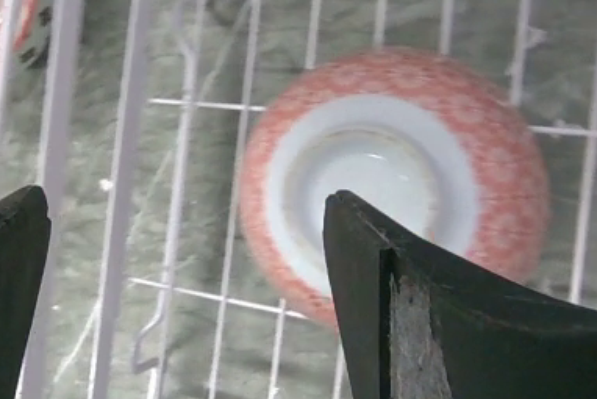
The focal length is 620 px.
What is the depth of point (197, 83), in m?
0.328
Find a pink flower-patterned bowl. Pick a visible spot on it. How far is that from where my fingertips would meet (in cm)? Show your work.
Where the fingertips would meet: at (195, 196), depth ≈ 14.9 cm
Pink flower-patterned bowl: at (400, 127), depth ≈ 19.7 cm
Ahead = object depth − fingertip depth = 19.7 − 14.9 = 4.8 cm
Right of the fingertips ≈ 6.5 cm
Down from the fingertips ≈ -1.7 cm
Total distance = √(ahead² + right² + down²) = √(4.8² + 6.5² + (-1.7)²) = 8.3 cm
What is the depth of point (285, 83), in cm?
30.9
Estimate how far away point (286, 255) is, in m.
0.213
